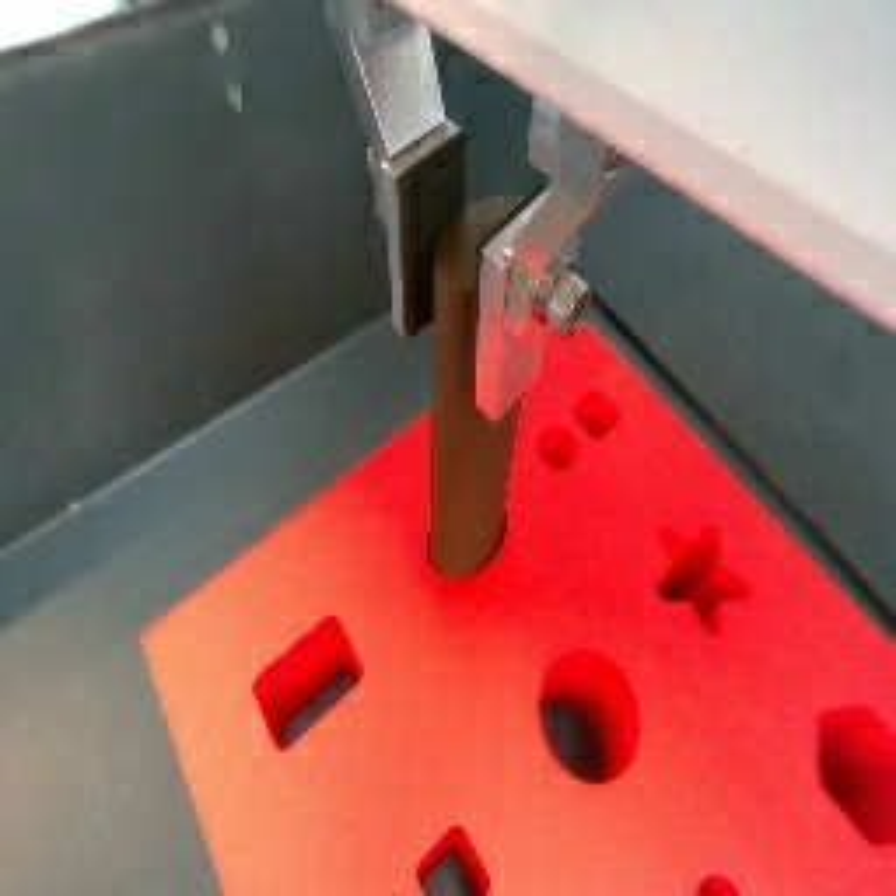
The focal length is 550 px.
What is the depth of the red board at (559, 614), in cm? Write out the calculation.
Real size ≈ 26.7 cm
Edges: (169, 614), (859, 614)
Apparent size = 859 - 169 = 690 px
Distance = focal length · real size / apparent size = 550 · 26.7 / 690 = 21.3 cm
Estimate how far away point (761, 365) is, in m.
0.29
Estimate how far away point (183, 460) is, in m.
0.30
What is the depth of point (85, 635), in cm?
25.3
